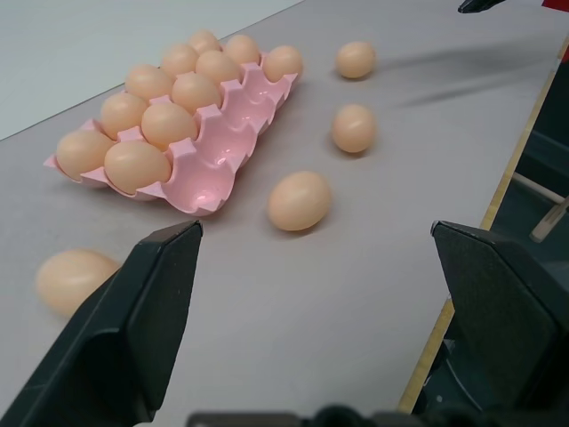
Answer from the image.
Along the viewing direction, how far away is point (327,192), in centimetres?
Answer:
Depth: 23.2 centimetres.
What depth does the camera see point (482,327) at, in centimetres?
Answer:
It's roughly 8.0 centimetres from the lens.
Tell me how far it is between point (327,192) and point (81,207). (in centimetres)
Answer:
That's roughly 17.5 centimetres.
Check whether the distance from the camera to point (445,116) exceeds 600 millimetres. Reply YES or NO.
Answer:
NO.
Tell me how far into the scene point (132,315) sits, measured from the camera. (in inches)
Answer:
The depth is 2.4 inches.
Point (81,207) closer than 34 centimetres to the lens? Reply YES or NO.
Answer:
YES.
